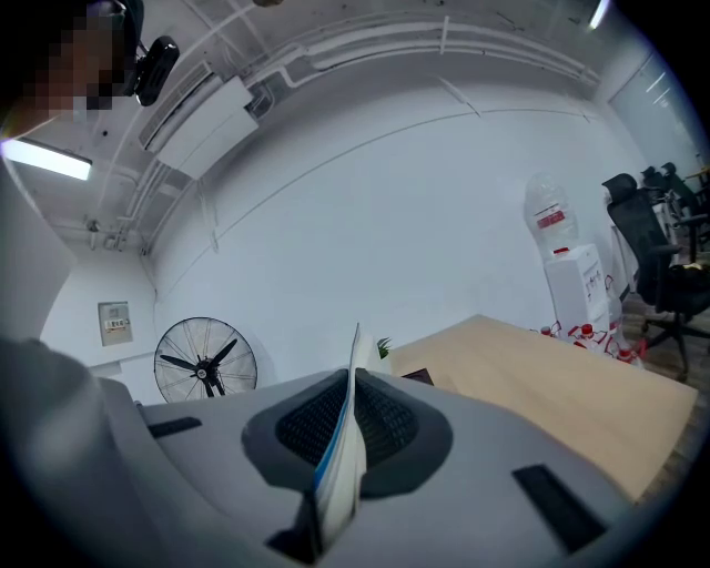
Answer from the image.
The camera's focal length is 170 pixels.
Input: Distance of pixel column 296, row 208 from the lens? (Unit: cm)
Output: 108.8 centimeters
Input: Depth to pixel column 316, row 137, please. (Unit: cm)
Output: 107.8 centimeters
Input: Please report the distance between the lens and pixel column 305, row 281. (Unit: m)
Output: 1.062 meters
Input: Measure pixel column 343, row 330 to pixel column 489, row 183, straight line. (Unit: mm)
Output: 1358 millimeters
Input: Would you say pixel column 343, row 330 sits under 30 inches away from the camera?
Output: no
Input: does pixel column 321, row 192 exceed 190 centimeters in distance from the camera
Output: no
